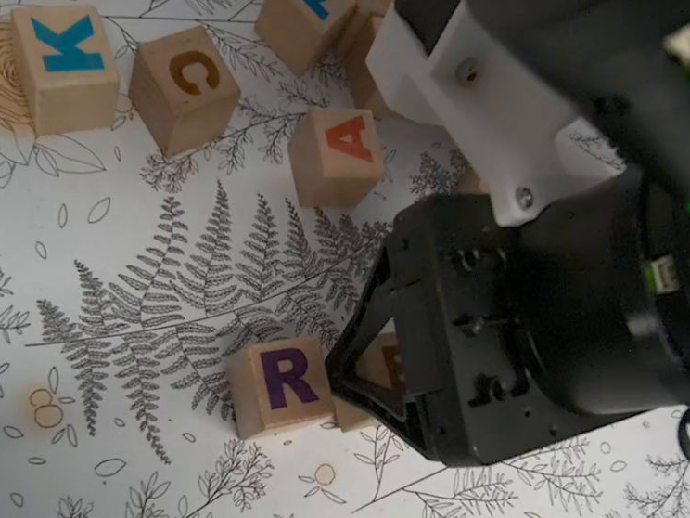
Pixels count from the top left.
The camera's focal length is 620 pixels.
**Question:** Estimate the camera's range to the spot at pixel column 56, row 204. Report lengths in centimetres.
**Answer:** approx. 23.9 centimetres

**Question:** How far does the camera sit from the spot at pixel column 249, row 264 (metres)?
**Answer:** approx. 0.265 metres

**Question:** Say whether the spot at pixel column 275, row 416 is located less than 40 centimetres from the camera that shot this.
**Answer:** yep

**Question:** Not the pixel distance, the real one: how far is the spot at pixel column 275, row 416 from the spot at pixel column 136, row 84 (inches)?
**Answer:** approx. 5.3 inches

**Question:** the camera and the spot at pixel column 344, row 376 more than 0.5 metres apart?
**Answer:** nope

